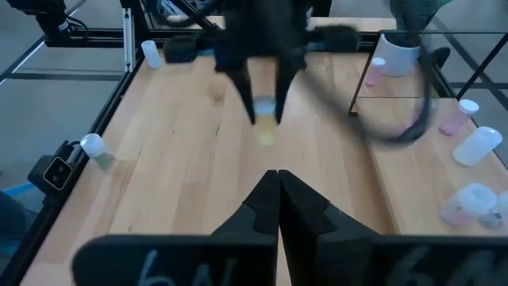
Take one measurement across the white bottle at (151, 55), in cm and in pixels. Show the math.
Physical size ≈ 6.9 cm
Opposite edges: (146, 41), (156, 68)
Apparent size = √((156 − 146)² + (68 − 41)²) = 29 px
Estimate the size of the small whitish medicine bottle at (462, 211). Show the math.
Physical size ≈ 6.8 cm
Opposite edges: (448, 224), (488, 188)
Apparent size = √((488 − 448)² + (224 − 188)²) = 54 px
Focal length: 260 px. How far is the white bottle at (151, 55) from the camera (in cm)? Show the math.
Distance from the camera = focal length × physical size / apparent size = 260 × 6.9 / 29 = 61.9 cm
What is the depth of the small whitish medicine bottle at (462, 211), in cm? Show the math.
Distance from the camera = focal length × physical size / apparent size = 260 × 6.8 / 54 = 32.7 cm
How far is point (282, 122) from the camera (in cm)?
53.0
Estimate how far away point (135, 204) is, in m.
0.42
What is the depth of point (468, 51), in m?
2.19
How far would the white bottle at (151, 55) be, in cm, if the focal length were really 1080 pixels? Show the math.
Distance from the camera = focal length × physical size / apparent size = 1080 × 6.9 / 29 = 257.0 cm
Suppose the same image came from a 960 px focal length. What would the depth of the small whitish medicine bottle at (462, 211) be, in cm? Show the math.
Distance from the camera = focal length × physical size / apparent size = 960 × 6.8 / 54 = 120.9 cm
